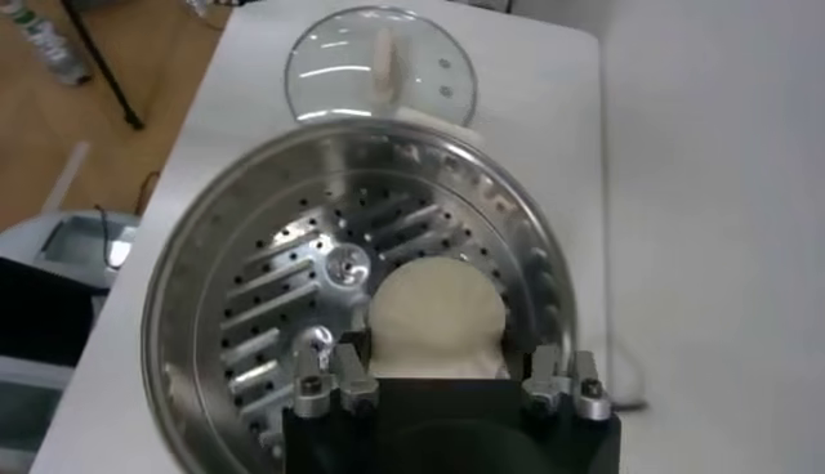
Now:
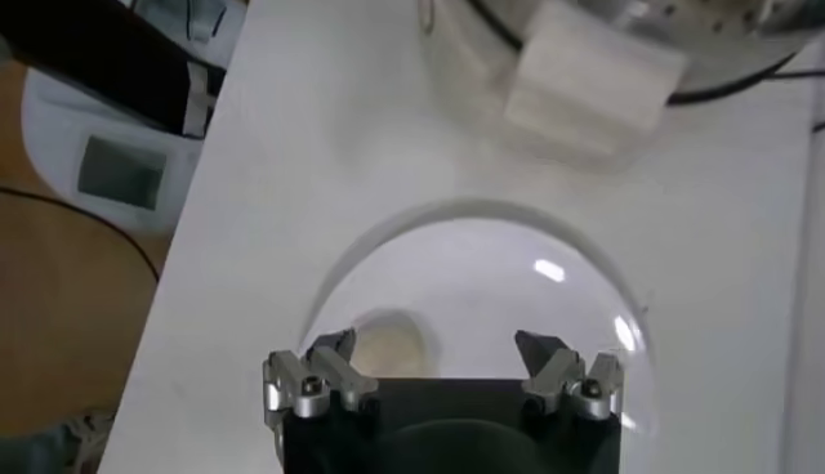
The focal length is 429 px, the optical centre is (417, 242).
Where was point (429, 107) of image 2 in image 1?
hidden
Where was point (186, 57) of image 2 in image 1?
[90, 291]
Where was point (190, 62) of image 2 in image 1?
[94, 296]
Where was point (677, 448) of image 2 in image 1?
out of view
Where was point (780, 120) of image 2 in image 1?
hidden
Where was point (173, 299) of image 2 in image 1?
out of view
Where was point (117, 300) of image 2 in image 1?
out of view
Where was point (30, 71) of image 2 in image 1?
out of view
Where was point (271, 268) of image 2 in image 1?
out of view
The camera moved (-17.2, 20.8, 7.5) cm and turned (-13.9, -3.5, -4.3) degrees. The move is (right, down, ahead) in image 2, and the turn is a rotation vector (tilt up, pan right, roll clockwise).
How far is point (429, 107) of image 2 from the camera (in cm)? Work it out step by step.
Same point in image 1: hidden, so can't triangulate
Estimated depth ≈ 41.8 cm
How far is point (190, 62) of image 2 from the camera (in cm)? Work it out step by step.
Same point in image 1: (94, 296)
Lens distortion: small
Without the rotation = (94, 296) rotated by (13.9, 3.5, 4.3) degrees = (133, 169)
Parallax in y = 169 − 62 = 107 px
Pixels from centre = 169 − 242 = -73 px
Depth = (focal length × move down − pixels from centre × move ahead) / parallax = (429 × 20.8 − (-73) × 7.5) / 107 = (8923.2 − (-547.5)) / 107 = 9470.7 / 107 = 88.5 cm
